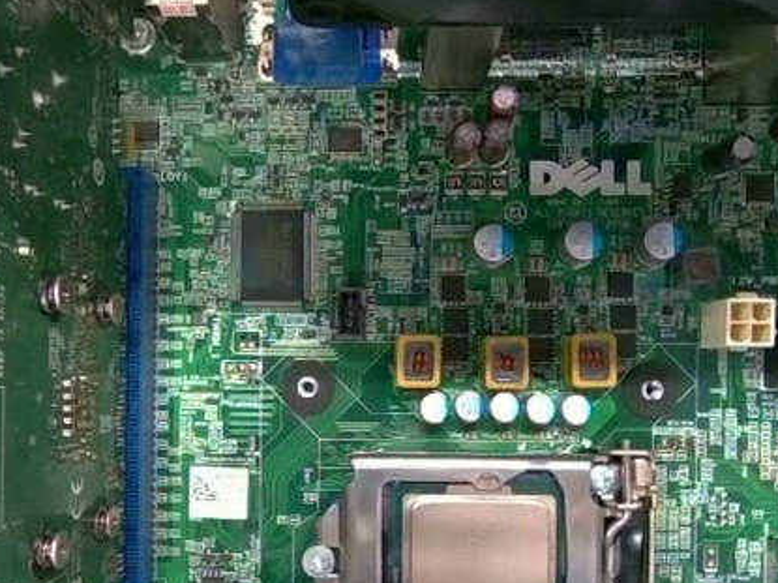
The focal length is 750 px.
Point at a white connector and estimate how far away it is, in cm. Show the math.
Pixel: (739, 319)
Endpoints: (737, 295), (737, 349)
Size in the image = 349 - 295 = 54 px
Actual size ≈ 1.1 cm
Depth = focal length * actual size / size in the image = 750 * 1.1 / 54 = 15.3 cm
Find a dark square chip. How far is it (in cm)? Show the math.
Pixel: (272, 255)
Endpoints: (269, 205), (269, 302)
Size in the image = 302 - 205 = 97 px
Actual size ≈ 2.1 cm
Depth = focal length * actual size / size in the image = 750 * 2.1 / 97 = 16.2 cm
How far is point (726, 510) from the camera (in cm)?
16.0
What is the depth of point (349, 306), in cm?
15.6
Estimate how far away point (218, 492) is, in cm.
16.5
